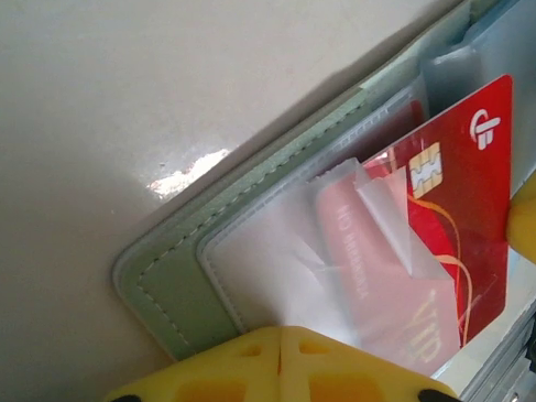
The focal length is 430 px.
Want the card holder @ 167,292 closer to the image centre? Push it from which side, right or left?
A: left
B: right
A
If the robot kept only the left half of the image, would the part of the card holder @ 167,292 still be visible?
A: yes
B: no
A
